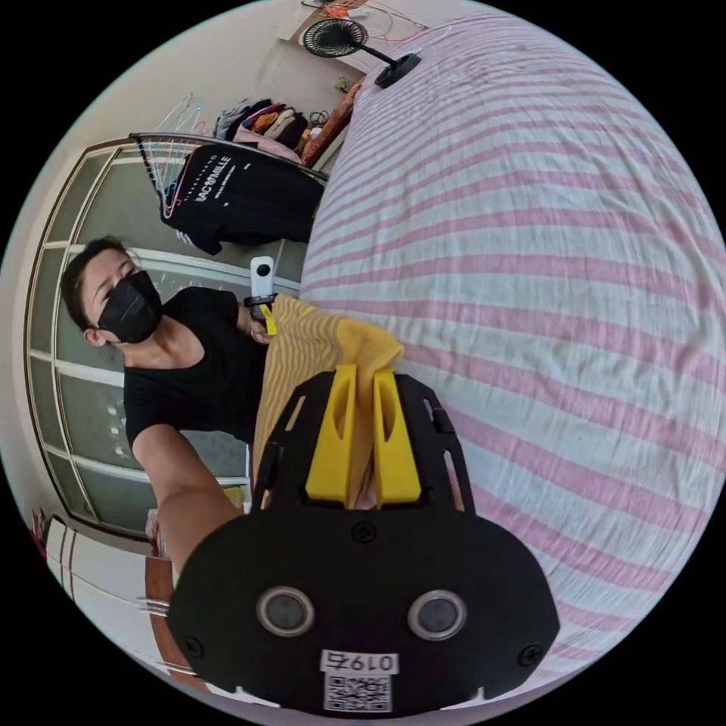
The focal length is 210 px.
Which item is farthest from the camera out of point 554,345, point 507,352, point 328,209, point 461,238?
point 328,209

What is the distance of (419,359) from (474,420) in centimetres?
8.6

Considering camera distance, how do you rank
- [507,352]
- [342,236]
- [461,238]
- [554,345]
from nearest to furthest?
[554,345] → [507,352] → [461,238] → [342,236]

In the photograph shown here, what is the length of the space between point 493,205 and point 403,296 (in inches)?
5.86

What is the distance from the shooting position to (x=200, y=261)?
156.3 centimetres

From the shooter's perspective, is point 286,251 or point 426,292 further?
point 286,251

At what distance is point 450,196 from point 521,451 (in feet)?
0.93

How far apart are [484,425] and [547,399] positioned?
0.183 ft

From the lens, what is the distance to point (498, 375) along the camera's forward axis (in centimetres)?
15.3

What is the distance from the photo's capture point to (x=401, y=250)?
26.0 cm

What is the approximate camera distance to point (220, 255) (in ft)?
5.50

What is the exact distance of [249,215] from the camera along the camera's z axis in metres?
1.00

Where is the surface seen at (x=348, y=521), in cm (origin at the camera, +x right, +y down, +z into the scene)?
(-0.5, 4.1, 4.8)

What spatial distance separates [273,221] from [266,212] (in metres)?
0.09

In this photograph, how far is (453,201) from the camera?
194 mm

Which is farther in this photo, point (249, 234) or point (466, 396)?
point (249, 234)

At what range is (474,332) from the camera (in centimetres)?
17.4

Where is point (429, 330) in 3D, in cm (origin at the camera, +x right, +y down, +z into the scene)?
(6.7, -3.8, 21.3)

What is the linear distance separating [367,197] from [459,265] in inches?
12.19

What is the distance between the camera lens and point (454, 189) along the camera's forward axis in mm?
191

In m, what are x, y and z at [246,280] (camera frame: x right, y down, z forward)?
(-1.264, -0.912, 1.932)

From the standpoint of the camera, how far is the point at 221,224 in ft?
3.05

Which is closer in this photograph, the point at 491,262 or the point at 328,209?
the point at 491,262
